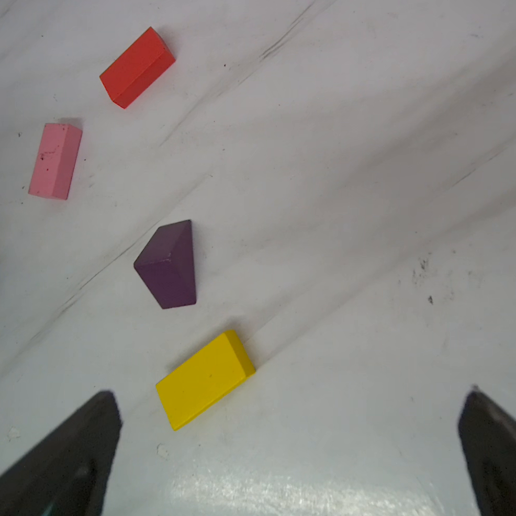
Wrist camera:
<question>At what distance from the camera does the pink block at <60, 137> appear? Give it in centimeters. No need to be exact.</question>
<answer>Approx. 30 centimeters</answer>
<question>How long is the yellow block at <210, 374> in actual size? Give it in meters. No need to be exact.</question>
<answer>Approx. 0.06 meters</answer>
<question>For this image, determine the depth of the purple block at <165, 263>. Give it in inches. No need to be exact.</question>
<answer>Approx. 9 inches</answer>
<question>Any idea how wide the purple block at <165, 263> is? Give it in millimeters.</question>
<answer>Approx. 38 millimeters</answer>
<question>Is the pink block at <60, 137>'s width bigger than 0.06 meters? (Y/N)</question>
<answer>N</answer>
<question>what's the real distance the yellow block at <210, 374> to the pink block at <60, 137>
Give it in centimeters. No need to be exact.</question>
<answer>Approx. 23 centimeters</answer>
